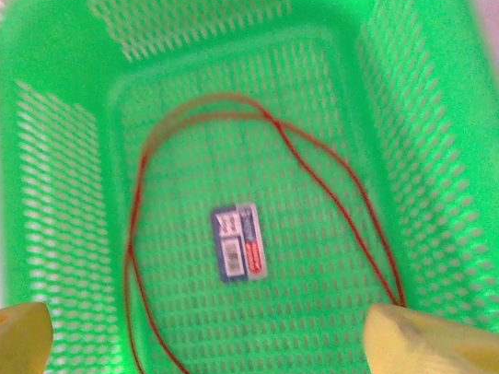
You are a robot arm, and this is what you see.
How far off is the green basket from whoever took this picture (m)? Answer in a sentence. The green basket has a depth from the camera of 0.238 m.
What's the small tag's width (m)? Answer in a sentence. Measured across, the small tag comes to 0.034 m.
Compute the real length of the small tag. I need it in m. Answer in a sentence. Taking its longest dimension, the small tag measures about 0.053 m.
